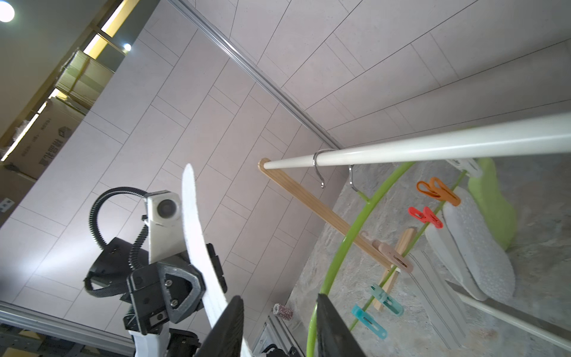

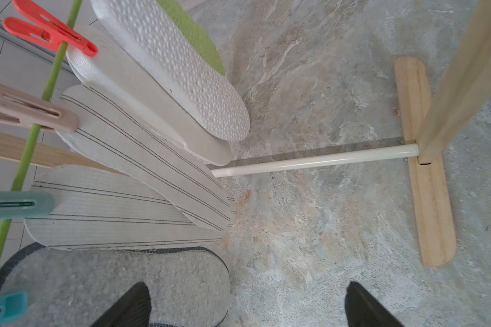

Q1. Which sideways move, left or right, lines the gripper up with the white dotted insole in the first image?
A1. Right.

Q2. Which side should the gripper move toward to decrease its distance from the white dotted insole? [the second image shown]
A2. Left.

